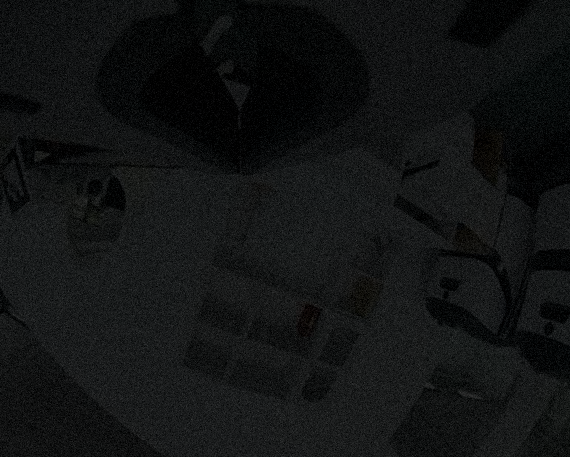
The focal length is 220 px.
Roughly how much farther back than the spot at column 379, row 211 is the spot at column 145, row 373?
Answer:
0.17 m.
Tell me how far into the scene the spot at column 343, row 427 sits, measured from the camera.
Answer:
1.44 m.
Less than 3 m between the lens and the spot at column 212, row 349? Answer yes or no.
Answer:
Yes.
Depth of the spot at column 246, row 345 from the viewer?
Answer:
1.30 m.
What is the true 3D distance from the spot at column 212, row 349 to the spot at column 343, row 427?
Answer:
1.37 m.
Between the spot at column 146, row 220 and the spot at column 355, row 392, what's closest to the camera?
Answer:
The spot at column 146, row 220.
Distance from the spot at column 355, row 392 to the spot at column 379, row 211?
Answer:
1.45 m.
